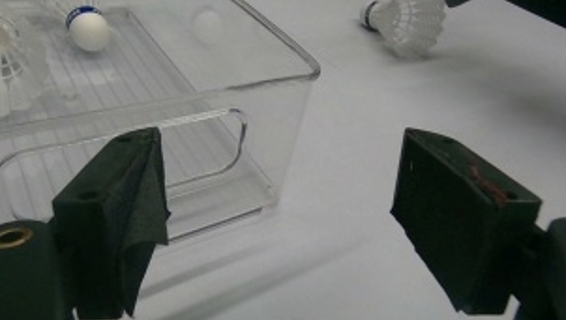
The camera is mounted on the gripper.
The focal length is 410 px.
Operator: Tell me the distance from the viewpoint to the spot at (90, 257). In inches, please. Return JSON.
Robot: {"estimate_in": 2.9}
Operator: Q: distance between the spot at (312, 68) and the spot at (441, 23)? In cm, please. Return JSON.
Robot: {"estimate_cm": 27.6}
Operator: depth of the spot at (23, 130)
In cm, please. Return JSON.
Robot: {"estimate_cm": 10.8}
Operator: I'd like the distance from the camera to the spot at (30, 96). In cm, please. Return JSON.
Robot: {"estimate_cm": 23.3}
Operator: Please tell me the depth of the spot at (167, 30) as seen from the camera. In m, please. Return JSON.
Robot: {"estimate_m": 0.316}
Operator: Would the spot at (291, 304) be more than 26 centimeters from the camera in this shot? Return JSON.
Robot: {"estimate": false}
